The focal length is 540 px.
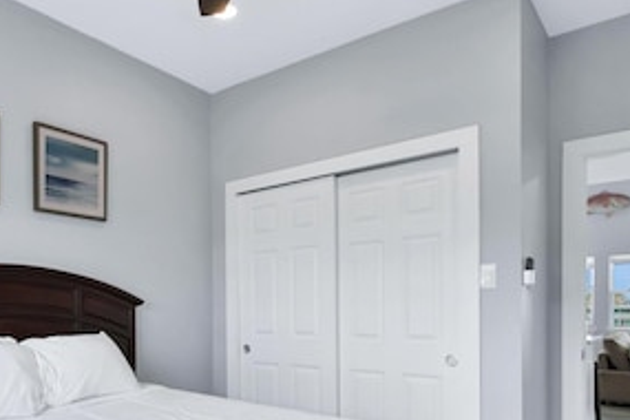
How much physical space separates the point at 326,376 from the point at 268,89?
205 cm

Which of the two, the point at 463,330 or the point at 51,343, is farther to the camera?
the point at 463,330

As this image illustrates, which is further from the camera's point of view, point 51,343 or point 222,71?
point 222,71

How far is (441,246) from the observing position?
3.25 meters

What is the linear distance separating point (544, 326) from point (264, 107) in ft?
7.57

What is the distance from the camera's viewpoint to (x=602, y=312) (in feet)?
30.1

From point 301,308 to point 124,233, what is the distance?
4.27ft

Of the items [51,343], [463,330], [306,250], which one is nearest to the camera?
[51,343]

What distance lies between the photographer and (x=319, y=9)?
335 cm

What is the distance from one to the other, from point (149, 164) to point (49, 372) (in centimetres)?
177

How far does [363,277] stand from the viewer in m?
3.48

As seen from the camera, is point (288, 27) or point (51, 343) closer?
point (51, 343)

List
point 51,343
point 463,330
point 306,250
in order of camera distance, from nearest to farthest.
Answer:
point 51,343 < point 463,330 < point 306,250

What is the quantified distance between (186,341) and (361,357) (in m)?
1.29

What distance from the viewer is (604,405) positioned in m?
6.99

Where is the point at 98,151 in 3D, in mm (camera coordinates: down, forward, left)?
(-371, 3306, 1380)

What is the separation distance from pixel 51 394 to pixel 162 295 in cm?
140

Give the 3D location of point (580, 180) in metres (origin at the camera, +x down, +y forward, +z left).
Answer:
(-0.12, 3.79, -1.51)

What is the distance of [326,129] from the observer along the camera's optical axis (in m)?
3.75

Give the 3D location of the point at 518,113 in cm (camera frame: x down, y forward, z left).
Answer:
(-43, 315, -96)

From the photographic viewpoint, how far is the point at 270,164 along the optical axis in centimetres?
397

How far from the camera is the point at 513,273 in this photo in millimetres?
3007

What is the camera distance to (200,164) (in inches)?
166
